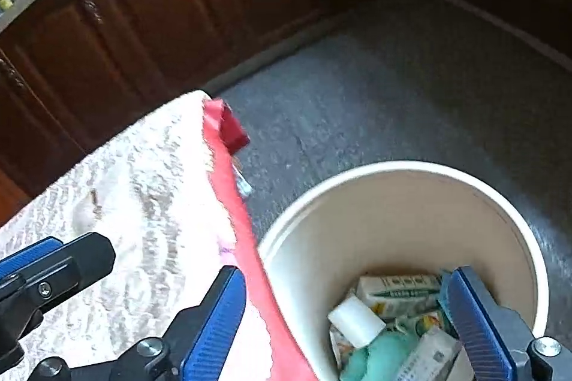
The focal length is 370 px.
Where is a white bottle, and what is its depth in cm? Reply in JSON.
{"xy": [355, 322], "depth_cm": 43.3}
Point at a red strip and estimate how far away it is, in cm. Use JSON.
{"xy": [238, 211], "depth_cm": 33.4}
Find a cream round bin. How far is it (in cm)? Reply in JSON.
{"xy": [529, 251], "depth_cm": 29.3}
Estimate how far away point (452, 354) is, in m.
0.426
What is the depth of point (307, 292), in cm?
41.9
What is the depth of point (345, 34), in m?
1.455
